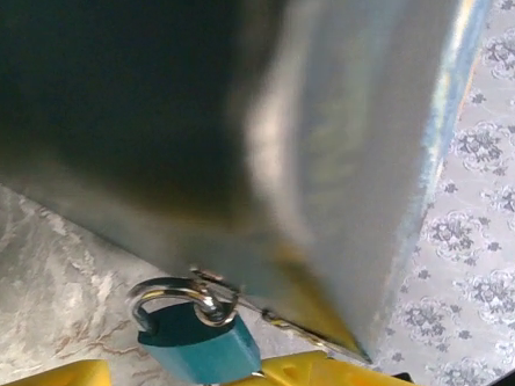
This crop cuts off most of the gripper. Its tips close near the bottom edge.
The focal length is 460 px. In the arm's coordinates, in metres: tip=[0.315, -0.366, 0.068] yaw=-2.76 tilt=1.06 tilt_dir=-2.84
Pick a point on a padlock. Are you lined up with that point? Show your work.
Padlock: at (197, 341)
Spot straight below the gripper: (36, 305)
Offset right in the image: about 0.014 m
Offset up in the image: about -0.006 m
Image right, in the arm's axes = (cos(yaw), sin(yaw)) = (cos(-2.76), sin(-2.76)) = (-0.928, -0.372)
Image up, in the arm's axes = (-sin(yaw), cos(yaw)) = (0.372, -0.928)
Move = offset right * image right + offset up * image up = 0.014 * (-0.928, -0.372) + (-0.006) * (0.372, -0.928) = (-0.015, 0.000) m
Target = tip + move = (0.315, -0.366) + (-0.015, 0.000) = (0.300, -0.366) m
Distance to move = sqrt((-0.015)^2 + 0.000^2) = 0.015 m
Lined up (within 0.02 m)? 0.015 < 0.02, so yes
